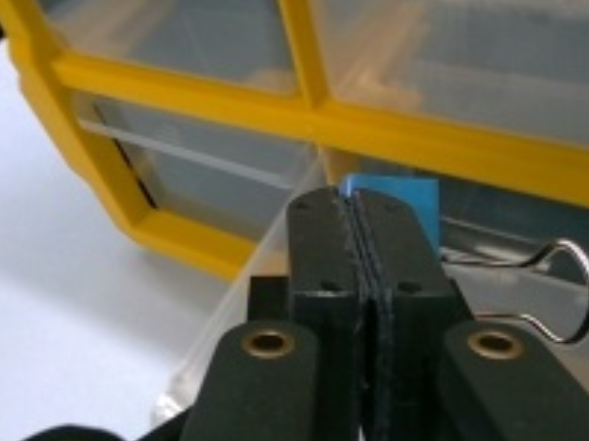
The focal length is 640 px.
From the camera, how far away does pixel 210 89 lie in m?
0.213

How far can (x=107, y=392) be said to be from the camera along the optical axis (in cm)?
28.7

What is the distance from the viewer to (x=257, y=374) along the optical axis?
66 millimetres

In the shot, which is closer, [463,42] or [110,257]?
[463,42]

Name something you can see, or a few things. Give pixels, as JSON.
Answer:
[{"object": "blue binder clip", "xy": [422, 198]}]

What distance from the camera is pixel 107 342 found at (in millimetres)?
306

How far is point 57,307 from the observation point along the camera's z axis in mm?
327

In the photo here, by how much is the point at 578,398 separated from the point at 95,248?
12.51 inches

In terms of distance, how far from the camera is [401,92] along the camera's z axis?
17.6 centimetres

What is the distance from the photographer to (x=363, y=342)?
0.084 m

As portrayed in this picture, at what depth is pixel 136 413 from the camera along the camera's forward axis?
10.90 inches

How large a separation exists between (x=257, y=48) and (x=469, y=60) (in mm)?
65

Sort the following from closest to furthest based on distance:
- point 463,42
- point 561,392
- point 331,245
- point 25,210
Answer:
point 561,392
point 331,245
point 463,42
point 25,210

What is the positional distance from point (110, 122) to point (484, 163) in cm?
15.4

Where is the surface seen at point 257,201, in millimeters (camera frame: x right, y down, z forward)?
(-15, -8, 263)

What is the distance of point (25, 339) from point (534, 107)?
0.267 meters

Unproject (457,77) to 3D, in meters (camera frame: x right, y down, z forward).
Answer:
(0.042, -0.036, 0.162)

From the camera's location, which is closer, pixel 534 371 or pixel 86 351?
pixel 534 371
